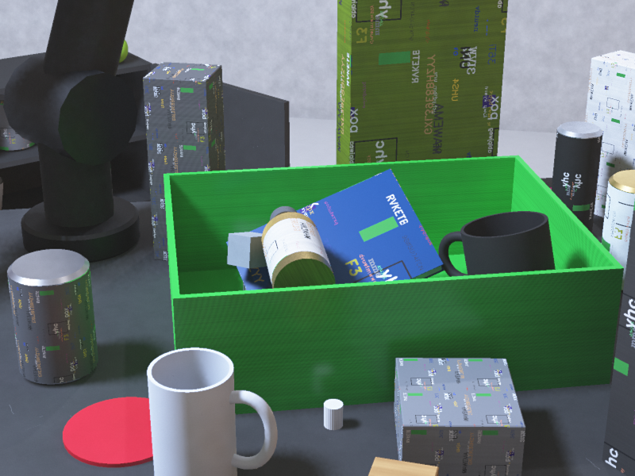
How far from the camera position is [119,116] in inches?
49.54

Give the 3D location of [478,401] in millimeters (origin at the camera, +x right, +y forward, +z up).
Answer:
(132, 916, -134)

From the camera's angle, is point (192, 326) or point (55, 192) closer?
point (192, 326)

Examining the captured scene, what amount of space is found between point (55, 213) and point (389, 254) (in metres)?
0.417

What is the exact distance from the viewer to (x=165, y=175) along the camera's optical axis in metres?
1.209

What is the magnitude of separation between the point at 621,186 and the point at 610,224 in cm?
4.6

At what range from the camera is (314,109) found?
4.625 m

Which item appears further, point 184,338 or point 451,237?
point 451,237

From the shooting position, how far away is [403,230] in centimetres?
112.6

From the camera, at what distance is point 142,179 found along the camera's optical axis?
2594mm

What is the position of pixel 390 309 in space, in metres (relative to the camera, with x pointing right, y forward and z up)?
(0.064, 0.979, -0.063)

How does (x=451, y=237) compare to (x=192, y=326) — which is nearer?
(x=192, y=326)

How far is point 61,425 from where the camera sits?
3.224 ft

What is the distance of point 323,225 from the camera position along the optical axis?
3.757ft

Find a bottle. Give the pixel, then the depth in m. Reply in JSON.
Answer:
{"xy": [294, 251], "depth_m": 1.006}

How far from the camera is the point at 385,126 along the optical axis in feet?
4.394

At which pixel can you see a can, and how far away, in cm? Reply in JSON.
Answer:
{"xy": [578, 168], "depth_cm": 130.9}

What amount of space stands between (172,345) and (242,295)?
189 millimetres

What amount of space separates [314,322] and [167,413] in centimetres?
17.6
